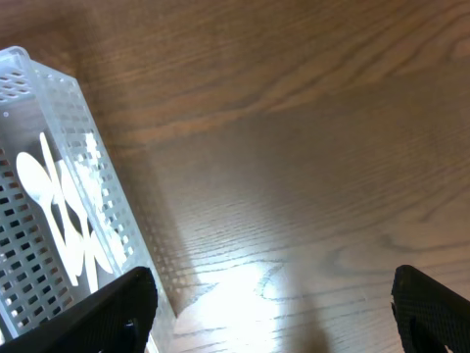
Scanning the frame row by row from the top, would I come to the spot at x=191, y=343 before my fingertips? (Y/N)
N
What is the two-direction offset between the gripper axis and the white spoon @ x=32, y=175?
left by 266mm, down by 75mm
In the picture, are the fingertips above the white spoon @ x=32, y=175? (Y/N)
N
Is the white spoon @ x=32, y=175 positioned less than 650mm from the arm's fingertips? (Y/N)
Y
